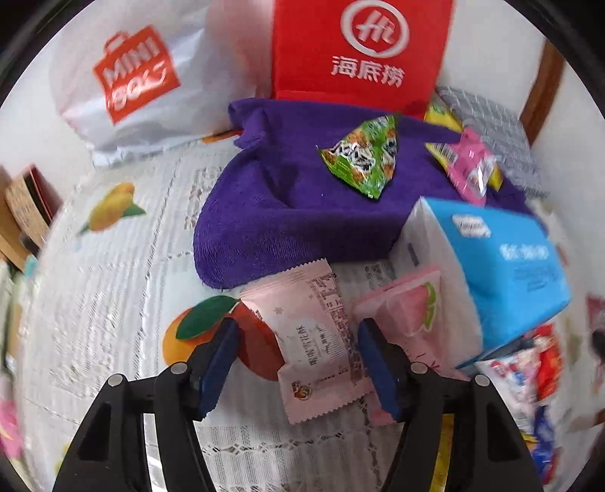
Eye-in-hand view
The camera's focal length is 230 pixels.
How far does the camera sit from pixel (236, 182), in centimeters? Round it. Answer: 13 centimeters.
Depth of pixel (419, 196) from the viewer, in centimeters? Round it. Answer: 19 centimeters.
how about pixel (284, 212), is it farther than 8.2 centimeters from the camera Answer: Yep.
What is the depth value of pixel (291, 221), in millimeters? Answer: 120 millimeters.
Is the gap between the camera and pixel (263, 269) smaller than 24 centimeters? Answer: Yep.
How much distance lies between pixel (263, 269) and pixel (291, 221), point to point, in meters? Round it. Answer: 0.03 meters.
